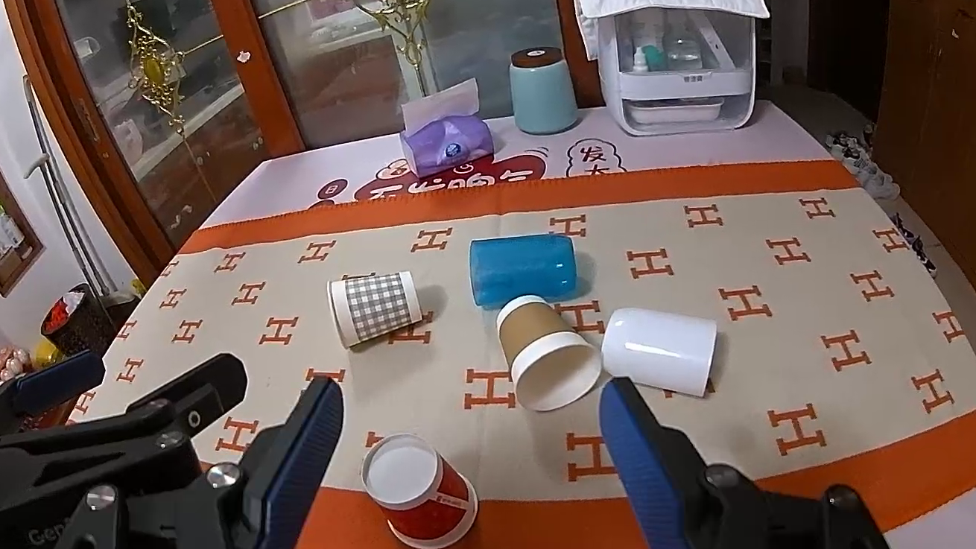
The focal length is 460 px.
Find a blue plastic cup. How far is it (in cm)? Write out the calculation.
Location: (508, 270)
Endpoints: (470, 275), (576, 265)
Apparent span = √((576 − 470)² + (275 − 265)²) = 106 px
Real span ≈ 10.2 cm
Distance = focal length × real span / apparent span = 460 × 10.2 / 106 = 44.3 cm
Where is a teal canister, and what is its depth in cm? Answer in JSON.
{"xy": [542, 98], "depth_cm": 71.7}
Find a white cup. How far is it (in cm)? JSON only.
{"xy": [665, 350], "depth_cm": 32.6}
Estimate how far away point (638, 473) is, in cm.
9.2
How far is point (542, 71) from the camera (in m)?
0.685
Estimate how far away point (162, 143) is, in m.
1.158
